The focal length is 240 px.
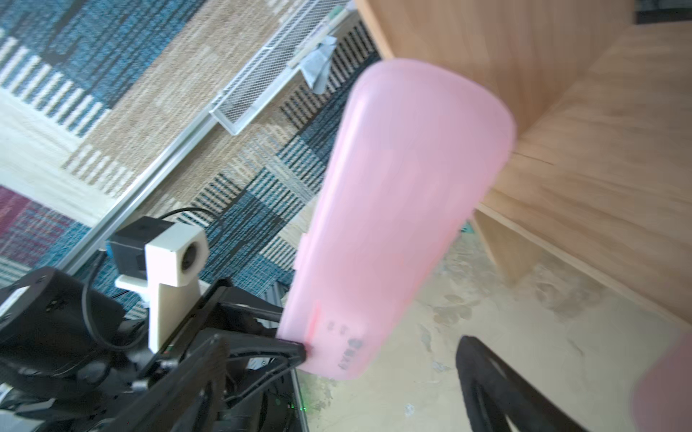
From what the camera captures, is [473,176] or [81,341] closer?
[473,176]

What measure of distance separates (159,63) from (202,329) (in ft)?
1.508

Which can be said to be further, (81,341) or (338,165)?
(81,341)

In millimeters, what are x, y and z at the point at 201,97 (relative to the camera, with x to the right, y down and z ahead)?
(-271, -210, 470)

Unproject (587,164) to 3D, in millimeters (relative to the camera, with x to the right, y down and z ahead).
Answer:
(183, -34, 181)

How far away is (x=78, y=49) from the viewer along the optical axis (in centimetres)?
38.3

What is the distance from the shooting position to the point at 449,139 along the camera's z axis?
0.110 m

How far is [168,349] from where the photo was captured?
0.177 m

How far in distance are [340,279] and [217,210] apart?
512mm

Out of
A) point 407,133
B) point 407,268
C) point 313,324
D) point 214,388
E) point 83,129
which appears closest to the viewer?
point 214,388

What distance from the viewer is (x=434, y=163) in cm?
11.6

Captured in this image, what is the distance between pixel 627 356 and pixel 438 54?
35.1cm

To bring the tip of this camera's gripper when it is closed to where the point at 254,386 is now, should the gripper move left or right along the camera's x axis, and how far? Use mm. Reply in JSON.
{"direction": "left", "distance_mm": 69}

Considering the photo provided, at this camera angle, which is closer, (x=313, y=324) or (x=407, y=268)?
(x=407, y=268)

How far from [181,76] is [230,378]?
19.08 inches

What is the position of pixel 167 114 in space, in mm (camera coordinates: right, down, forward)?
(-331, -177, 461)

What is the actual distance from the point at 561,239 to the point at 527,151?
8.6cm

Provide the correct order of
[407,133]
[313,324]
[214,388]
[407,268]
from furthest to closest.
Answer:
[313,324] → [407,268] → [407,133] → [214,388]

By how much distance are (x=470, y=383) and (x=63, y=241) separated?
721 millimetres

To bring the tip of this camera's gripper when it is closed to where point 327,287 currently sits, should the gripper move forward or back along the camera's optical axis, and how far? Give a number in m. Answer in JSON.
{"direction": "forward", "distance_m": 0.066}

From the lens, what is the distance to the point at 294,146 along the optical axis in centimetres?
57.7

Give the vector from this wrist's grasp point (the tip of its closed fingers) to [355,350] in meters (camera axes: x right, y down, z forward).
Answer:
(0.010, 0.047, 0.090)

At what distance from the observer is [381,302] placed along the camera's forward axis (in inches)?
6.41

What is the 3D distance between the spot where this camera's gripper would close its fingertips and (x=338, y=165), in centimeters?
7.9

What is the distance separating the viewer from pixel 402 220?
13.3cm

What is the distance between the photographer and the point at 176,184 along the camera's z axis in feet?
1.696

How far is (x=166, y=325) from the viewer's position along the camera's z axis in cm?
17.9
